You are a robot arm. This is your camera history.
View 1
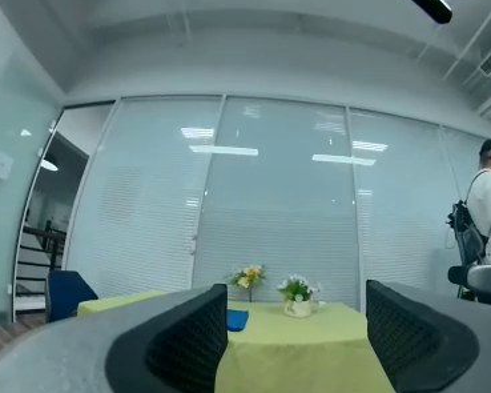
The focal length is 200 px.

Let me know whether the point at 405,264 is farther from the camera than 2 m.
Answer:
No.
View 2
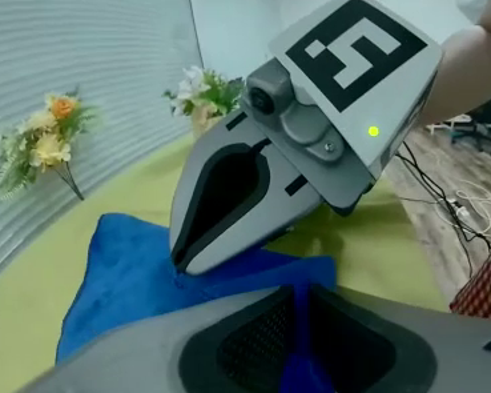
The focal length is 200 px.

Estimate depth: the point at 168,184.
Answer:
The depth of the point at 168,184 is 0.36 m.
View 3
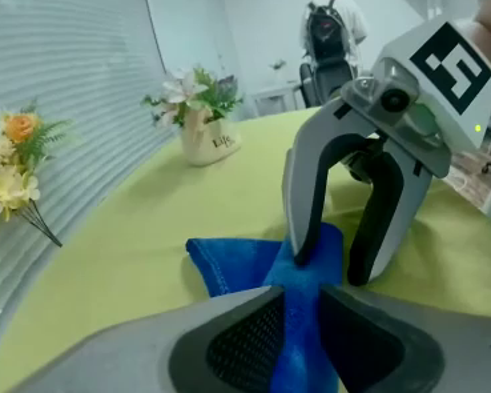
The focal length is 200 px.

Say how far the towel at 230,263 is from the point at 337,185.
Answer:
The segment joining the towel at 230,263 and the point at 337,185 has a length of 0.15 m.
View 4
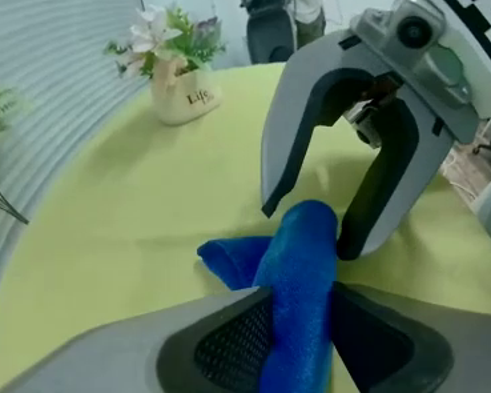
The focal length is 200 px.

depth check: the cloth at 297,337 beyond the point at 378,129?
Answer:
No.
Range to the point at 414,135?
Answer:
The distance between the camera and the point at 414,135 comes out to 0.08 m.
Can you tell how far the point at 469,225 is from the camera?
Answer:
The point at 469,225 lies at roughly 0.11 m from the camera.
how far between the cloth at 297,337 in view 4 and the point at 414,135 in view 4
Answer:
The distance of the cloth at 297,337 in view 4 from the point at 414,135 in view 4 is about 0.12 m.
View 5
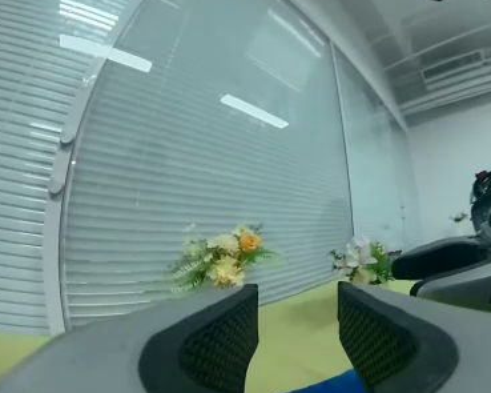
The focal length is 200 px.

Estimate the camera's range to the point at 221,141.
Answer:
Measured from the camera, the point at 221,141 is 0.57 m away.
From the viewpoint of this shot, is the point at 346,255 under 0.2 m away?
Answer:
No.
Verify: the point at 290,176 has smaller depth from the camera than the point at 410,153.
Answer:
Yes.
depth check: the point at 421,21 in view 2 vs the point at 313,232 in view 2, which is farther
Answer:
Of the point at 421,21 in view 2 and the point at 313,232 in view 2, the one farther from the camera is the point at 421,21 in view 2.
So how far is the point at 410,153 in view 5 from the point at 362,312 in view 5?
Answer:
Straight-line distance, the point at 410,153 in view 5 to the point at 362,312 in view 5: 3.21 m.
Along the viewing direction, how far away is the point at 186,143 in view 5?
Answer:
Judging by eye, the point at 186,143 in view 5 is 0.51 m from the camera.
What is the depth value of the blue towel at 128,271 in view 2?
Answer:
In camera coordinates, the blue towel at 128,271 in view 2 has a depth of 0.18 m.
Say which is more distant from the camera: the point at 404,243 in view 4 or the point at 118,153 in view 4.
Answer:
Between the point at 118,153 in view 4 and the point at 404,243 in view 4, the one that lies farther from the camera is the point at 118,153 in view 4.
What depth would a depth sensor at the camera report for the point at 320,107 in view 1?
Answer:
The distance between the camera and the point at 320,107 in view 1 comes out to 1.57 m.
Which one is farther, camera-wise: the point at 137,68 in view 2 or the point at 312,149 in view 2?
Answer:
Given the point at 137,68 in view 2 and the point at 312,149 in view 2, the farther one from the lens is the point at 137,68 in view 2.
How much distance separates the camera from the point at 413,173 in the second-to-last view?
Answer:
Relative to the camera, the point at 413,173 in the second-to-last view sits at a depth of 0.08 m.
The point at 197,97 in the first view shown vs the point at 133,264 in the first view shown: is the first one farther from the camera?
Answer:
Yes.
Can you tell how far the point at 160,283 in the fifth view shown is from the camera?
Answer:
The depth of the point at 160,283 in the fifth view shown is 0.44 m.
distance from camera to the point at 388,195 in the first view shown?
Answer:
The distance between the camera and the point at 388,195 in the first view shown comes out to 1.28 m.
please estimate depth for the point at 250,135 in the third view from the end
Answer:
Judging by eye, the point at 250,135 in the third view from the end is 0.51 m from the camera.
